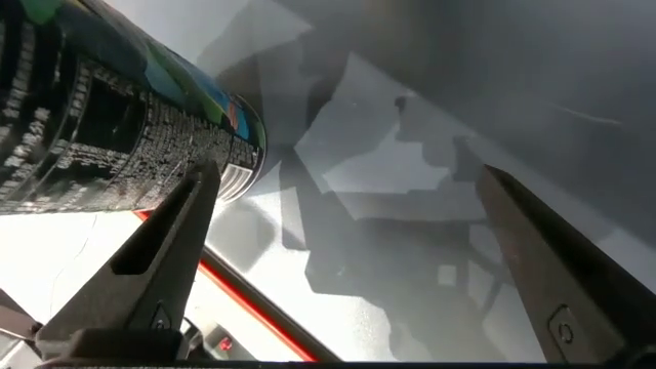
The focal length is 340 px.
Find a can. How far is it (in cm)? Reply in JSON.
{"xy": [117, 116], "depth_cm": 9.6}
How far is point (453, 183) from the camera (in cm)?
20.0
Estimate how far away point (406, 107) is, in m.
0.210
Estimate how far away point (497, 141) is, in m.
0.201
